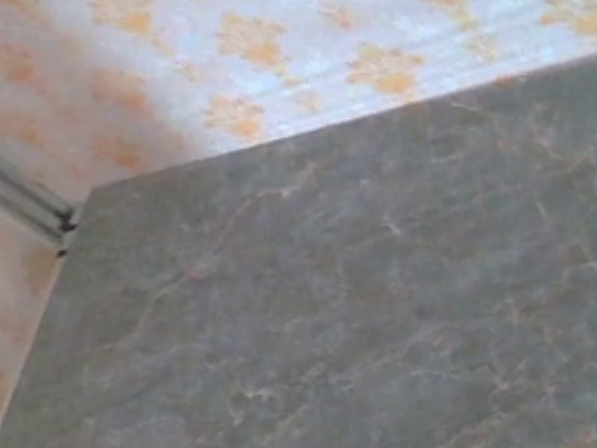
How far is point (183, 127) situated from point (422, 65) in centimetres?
22.3

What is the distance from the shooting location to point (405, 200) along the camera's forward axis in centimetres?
57.9

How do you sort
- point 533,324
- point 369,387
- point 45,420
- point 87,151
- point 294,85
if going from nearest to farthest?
point 533,324, point 369,387, point 294,85, point 45,420, point 87,151

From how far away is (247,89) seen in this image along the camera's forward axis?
2.165 ft

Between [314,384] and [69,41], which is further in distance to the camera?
[69,41]

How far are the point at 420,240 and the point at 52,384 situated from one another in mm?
351

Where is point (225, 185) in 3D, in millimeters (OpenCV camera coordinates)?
(-60, -31, 713)

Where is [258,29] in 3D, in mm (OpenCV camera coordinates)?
(-28, -132, 603)

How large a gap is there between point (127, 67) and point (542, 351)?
38.7 cm

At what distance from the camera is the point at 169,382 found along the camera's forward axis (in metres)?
0.629

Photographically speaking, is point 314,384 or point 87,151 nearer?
point 314,384

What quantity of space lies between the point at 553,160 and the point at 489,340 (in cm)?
11.8

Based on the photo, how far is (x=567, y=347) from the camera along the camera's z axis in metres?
0.451

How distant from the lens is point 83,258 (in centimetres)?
79.2

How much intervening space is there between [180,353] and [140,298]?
0.087 metres

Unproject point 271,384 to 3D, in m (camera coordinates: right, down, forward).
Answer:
(-0.018, 0.106, 0.565)

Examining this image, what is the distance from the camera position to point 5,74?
0.717 m

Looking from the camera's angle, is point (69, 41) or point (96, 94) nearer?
point (69, 41)

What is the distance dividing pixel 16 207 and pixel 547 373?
23.12 inches

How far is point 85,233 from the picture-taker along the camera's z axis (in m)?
0.811

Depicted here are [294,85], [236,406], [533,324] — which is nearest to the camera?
[533,324]

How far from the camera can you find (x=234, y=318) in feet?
2.043

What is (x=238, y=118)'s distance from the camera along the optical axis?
69.3cm
